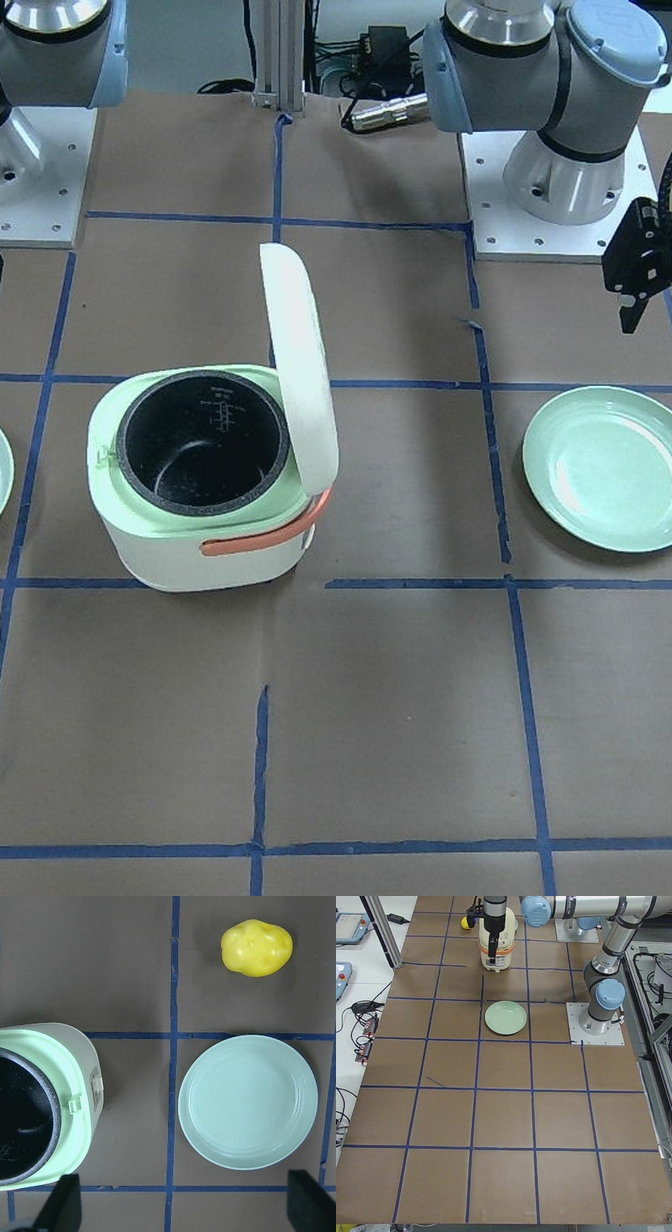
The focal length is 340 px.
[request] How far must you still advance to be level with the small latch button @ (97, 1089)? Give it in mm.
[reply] Close to 233 millimeters.
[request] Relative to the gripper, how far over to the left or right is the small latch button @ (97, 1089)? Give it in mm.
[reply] 81 millimeters to the left.
